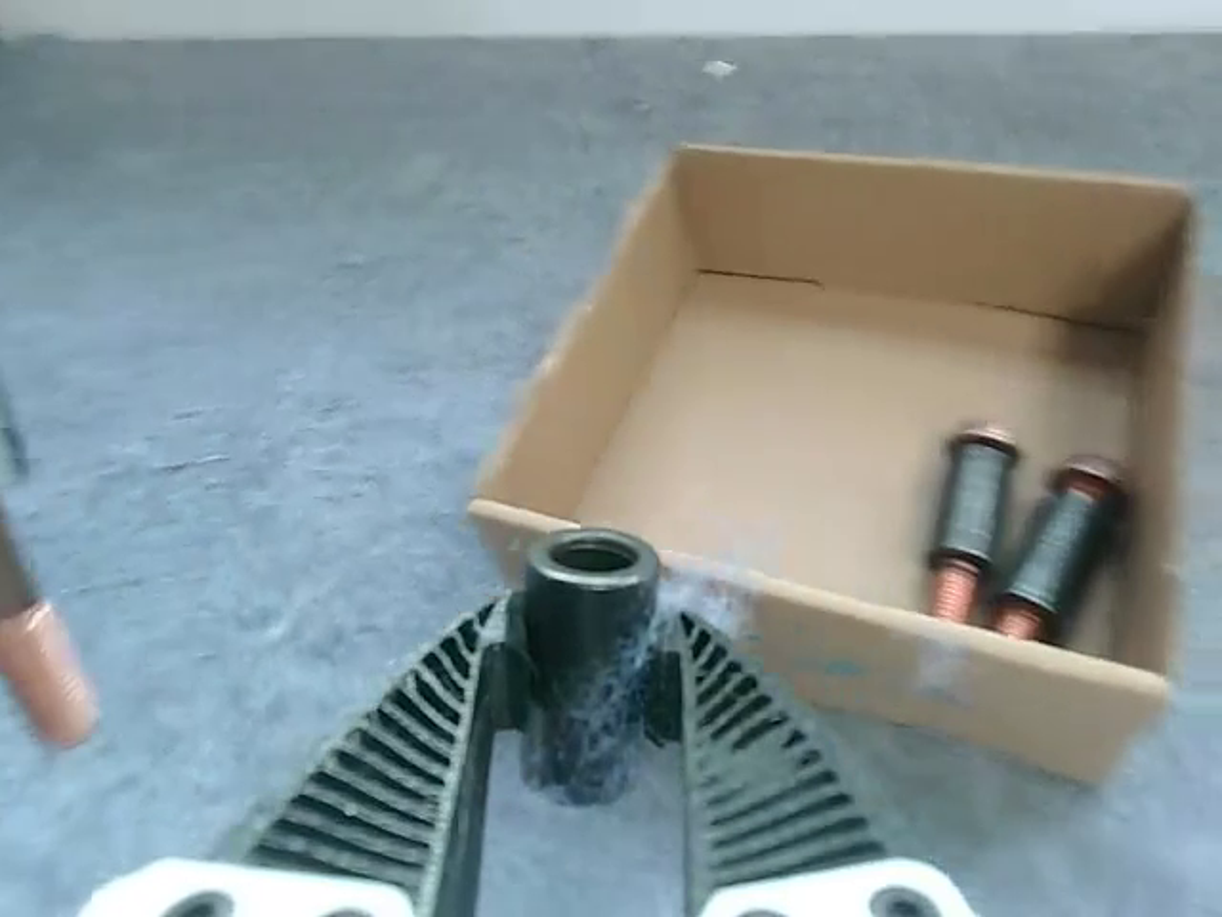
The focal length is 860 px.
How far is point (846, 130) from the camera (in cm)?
35.2
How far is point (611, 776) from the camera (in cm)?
11.7
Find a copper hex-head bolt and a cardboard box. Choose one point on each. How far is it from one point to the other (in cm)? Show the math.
Copper hex-head bolt: pixel (974, 501), depth ≈ 21.7 cm
Cardboard box: pixel (749, 400), depth ≈ 27.4 cm
Offset in the image plane ≈ 5.7 cm
Depth offset = 27.4 − 21.7 = 5.7 cm
Distance = √(offset in the image plane² + depth offset²) = √(5.7² + 5.7²) = 8.1 cm
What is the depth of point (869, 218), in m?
0.268
